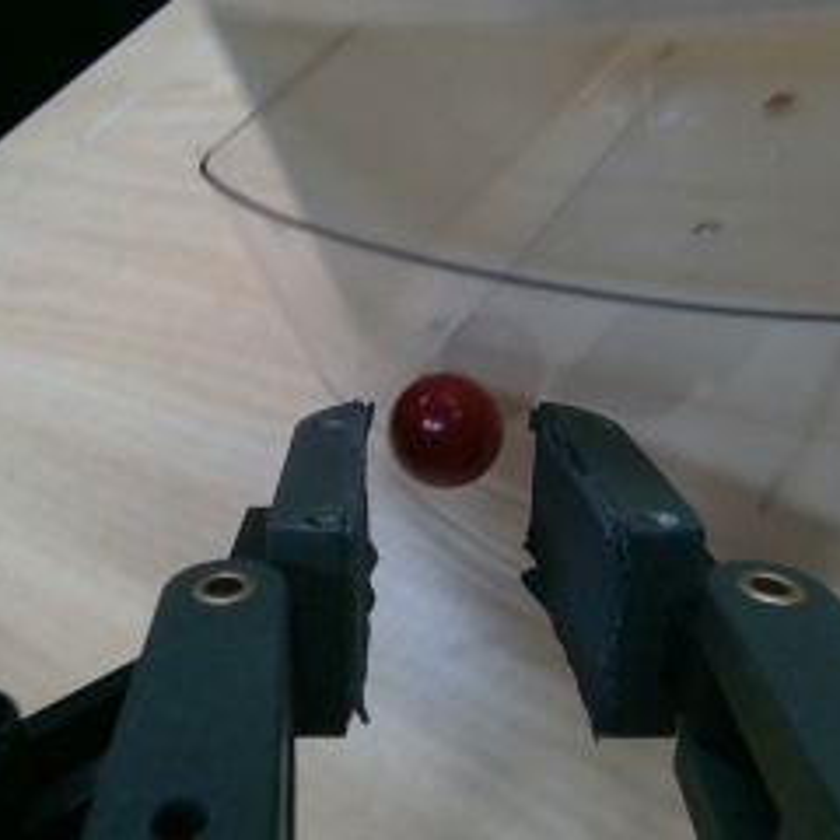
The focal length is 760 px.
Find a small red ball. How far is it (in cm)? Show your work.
Pixel: (446, 414)
Opposite edges: (393, 430), (502, 430)
Span in the image = 502 - 393 = 109 px
Real span ≈ 1.8 cm
Depth = focal length · real span / span in the image = 760 · 1.8 / 109 = 12.6 cm
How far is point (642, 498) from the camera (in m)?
0.077
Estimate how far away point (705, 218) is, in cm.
20.2
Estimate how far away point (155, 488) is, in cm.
20.7
